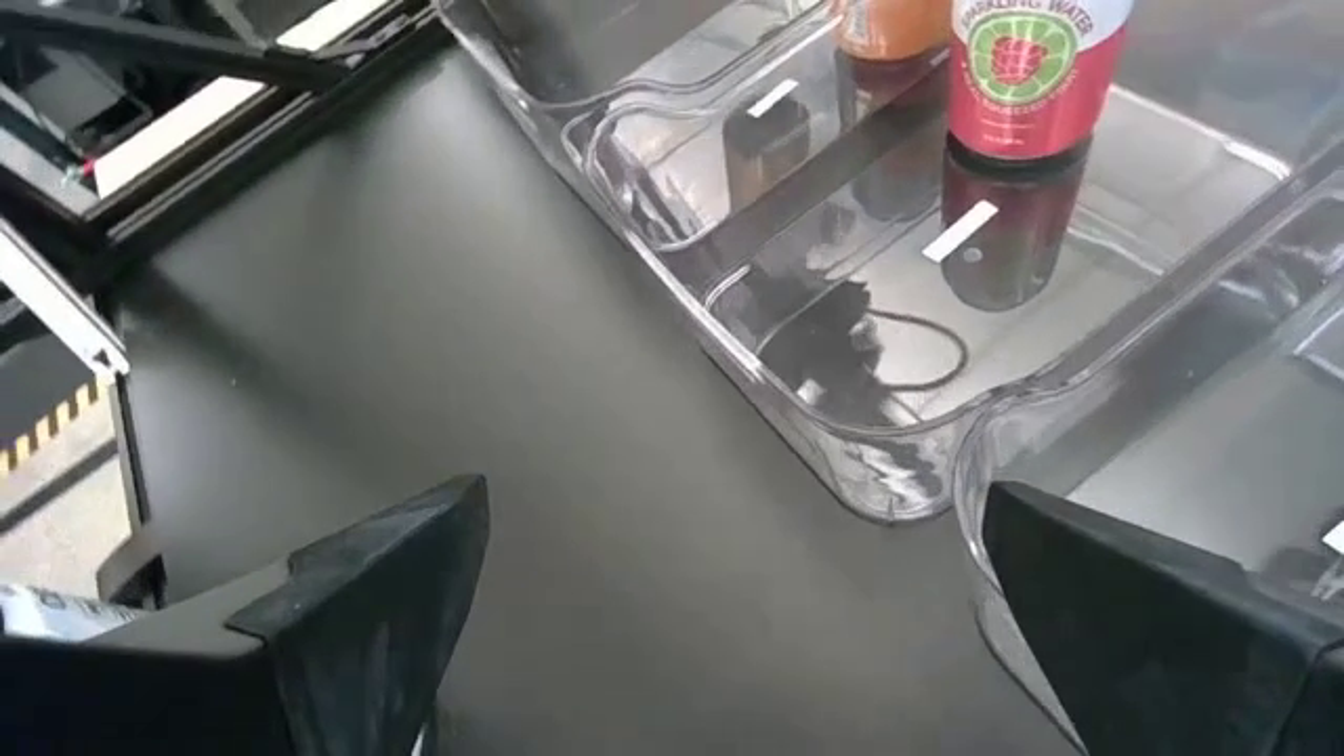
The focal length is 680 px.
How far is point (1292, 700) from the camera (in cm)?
6.0
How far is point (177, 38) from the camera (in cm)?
44.3
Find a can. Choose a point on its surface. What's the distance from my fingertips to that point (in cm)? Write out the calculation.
Where the fingertips would meet: at (740, 498), depth ≈ 10.9 cm
Can: at (1034, 45), depth ≈ 25.6 cm
Forward = object depth − fingertip depth = 25.6 − 10.9 = 14.7 cm
Right of the fingertips ≈ 12.6 cm
Down from the fingertips ≈ -14.6 cm
Straight-line distance = √(forward² + right² + down²) = √(14.7² + 12.6² + (-14.6)²) = 24.2 cm
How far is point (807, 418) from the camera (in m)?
0.17
